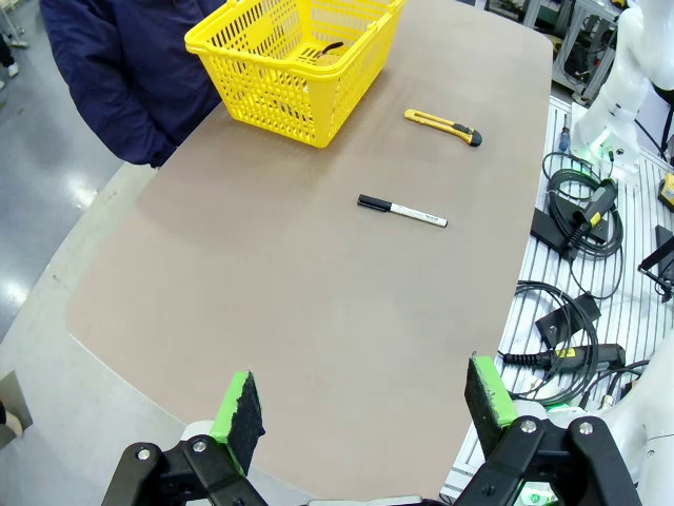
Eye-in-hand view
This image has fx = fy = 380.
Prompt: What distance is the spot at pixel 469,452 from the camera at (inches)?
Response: 21.1 inches

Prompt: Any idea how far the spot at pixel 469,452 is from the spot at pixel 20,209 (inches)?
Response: 93.3 inches

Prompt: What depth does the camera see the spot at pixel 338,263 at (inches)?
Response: 20.6 inches

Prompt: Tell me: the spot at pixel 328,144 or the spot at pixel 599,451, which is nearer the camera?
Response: the spot at pixel 599,451

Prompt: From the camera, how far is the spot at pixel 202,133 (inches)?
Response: 24.9 inches

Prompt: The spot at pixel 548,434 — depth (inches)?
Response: 3.5 inches

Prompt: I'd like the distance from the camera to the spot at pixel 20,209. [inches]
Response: 64.6 inches

